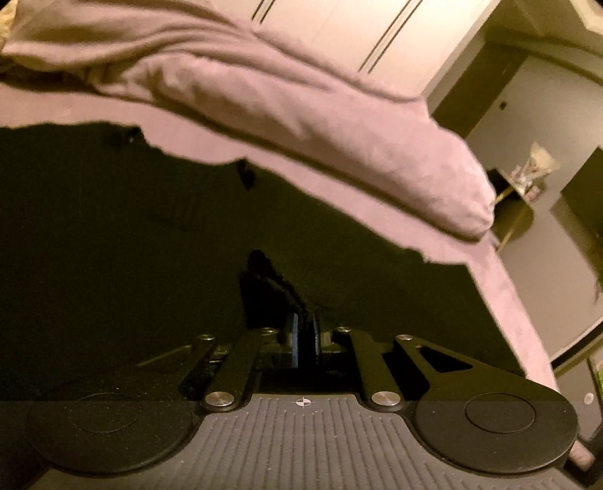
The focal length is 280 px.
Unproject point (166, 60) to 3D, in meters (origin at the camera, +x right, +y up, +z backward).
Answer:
(-0.197, 0.275, -0.306)

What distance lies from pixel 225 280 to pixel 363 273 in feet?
0.45

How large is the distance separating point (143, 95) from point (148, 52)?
0.230ft

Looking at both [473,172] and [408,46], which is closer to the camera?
[473,172]

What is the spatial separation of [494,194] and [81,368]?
786 millimetres

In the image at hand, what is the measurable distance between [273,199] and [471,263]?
41.7 centimetres

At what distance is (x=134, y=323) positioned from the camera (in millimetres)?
141

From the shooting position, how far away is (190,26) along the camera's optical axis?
12.41 inches

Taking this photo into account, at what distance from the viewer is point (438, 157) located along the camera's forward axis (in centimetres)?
46.7

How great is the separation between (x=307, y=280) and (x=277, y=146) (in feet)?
0.82

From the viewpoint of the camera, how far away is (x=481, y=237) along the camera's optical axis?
0.57m

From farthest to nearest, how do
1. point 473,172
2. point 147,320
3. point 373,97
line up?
1. point 373,97
2. point 473,172
3. point 147,320

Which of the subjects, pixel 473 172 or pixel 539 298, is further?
pixel 539 298

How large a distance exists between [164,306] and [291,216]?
0.16 m

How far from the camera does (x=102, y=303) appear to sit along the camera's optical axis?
136 mm

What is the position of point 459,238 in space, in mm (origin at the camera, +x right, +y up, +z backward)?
(341, 25, -542)

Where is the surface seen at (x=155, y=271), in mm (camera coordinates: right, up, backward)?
(-99, -14, -173)

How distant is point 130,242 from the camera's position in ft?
0.57

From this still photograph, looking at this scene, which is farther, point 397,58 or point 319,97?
point 397,58

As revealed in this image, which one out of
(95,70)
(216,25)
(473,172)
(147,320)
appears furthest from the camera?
(473,172)

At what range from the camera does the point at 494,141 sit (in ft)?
7.15

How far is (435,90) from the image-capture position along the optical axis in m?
3.04

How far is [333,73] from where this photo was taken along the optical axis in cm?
59.6
